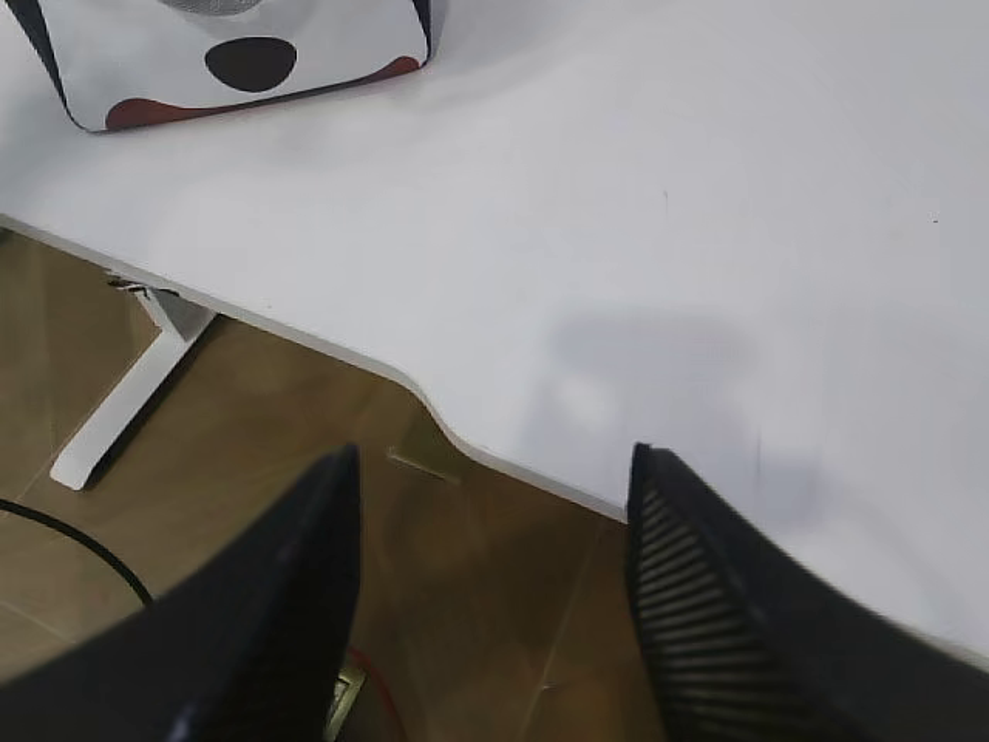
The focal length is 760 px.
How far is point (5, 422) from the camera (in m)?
1.266
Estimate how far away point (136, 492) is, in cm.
119.5
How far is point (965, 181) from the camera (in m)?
0.460
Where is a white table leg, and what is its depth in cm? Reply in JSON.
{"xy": [180, 317], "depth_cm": 127.3}
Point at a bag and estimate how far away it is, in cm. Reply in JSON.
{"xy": [132, 62], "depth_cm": 46.0}
